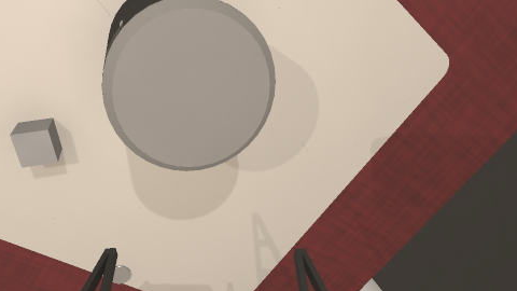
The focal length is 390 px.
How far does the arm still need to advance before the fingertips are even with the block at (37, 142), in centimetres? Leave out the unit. 11.6
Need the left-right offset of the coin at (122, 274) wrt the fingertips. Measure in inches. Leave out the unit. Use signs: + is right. -3.0
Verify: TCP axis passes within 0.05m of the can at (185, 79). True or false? True.
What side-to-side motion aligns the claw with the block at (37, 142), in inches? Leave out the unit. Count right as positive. -4.3
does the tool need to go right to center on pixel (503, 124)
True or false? True.
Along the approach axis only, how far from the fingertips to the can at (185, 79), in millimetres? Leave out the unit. 66
